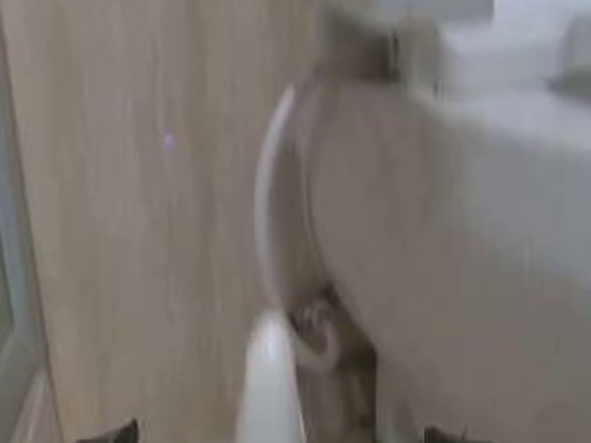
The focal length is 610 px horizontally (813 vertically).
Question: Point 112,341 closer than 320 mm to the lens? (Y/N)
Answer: N

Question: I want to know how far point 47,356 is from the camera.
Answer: 77.8 cm

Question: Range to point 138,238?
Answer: 77.4 cm

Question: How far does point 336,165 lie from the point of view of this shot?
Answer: 59.0 cm

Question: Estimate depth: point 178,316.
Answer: 81.5 cm

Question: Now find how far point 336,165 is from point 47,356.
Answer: 45.3 cm

